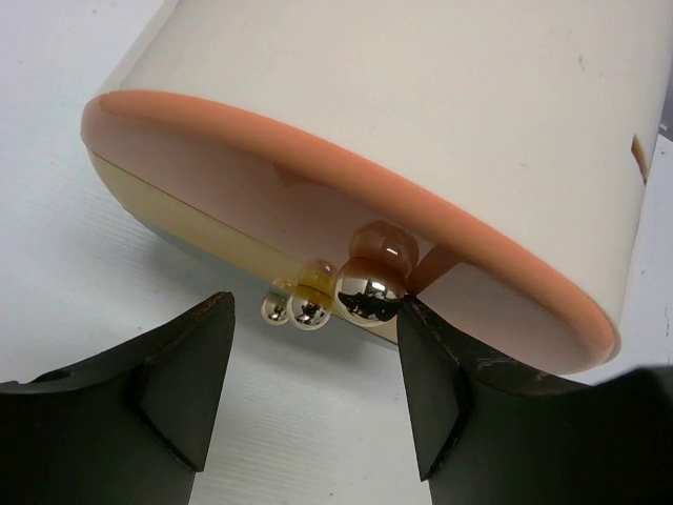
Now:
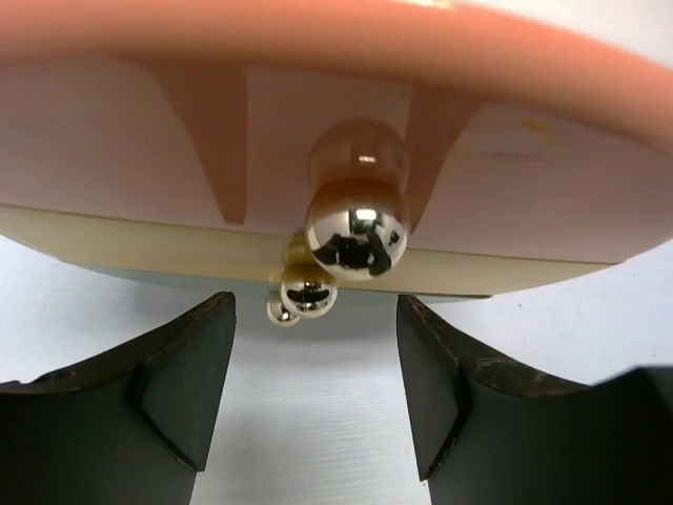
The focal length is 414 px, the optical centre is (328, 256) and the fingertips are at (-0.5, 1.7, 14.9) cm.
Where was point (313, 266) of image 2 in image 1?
[319, 292]
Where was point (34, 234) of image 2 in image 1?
[124, 188]
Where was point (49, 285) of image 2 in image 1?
[88, 213]
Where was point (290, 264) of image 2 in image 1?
[302, 284]
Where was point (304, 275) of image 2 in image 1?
[310, 296]
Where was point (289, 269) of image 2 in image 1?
[300, 287]
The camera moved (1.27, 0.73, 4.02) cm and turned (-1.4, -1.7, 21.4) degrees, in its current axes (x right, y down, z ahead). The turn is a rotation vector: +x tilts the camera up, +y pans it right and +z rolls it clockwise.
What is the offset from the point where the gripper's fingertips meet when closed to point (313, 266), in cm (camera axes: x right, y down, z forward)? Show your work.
Match in image 1: (319, 292)
Lens distortion: small
Without the rotation = (319, 292) rotated by (1.4, 1.7, -21.4) degrees = (343, 281)
Disparity in x = 343 - 313 = 30 px
Pixels from centre = 343 - 328 = 15 px
Depth = (focal length * move right - pixels from centre * move ahead) / disparity = (414 * 1.27 - 15 * 4.02) / 30 = (525.78 - 60.3) / 30 = 465.48 / 30 = 15.5 cm
Right of the camera = (x - centre x) * depth / focal length = (313 - 328) * 15.5 / 414 = -0.6 cm
Down from the camera = (y - centre y) * depth / focal length = (266 - 256) * 15.5 / 414 = 0.4 cm
From the fingertips = (right, down, depth) - fingertips = (-0.6, 0.4, 15.5) - (-0.5, 1.7, 14.9) = (-0.1, -1.3, 0.6) cm
Between the fingers? maybe
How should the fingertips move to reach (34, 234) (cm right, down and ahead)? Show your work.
Match in image 1: (124, 188)
Lens distortion: small
Without the rotation = (124, 188) rotated by (1.4, 1.7, -21.4) degrees = (126, 255)
Disparity in x = 126 - 34 = 92 px
Pixels from centre = 126 - 328 = -202 px
Depth = (focal length * move right - pixels from centre * move ahead) / disparity = (414 * 1.27 - (-202) * 4.02) / 92 = (525.78 - (-812.04)) / 92 = 1337.82 / 92 = 14.5 cm
Right of the camera = (x - centre x) * depth / focal length = (34 - 328) * 14.5 / 414 = -10.3 cm
Down from the camera = (y - centre y) * depth / focal length = (234 - 256) * 14.5 / 414 = -0.8 cm
From the fingertips = (right, down, depth) - fingertips = (-10.3, -0.8, 14.5) - (-0.5, 1.7, 14.9) = (-9.8, -2.5, -0.4) cm
Between the fingers? no
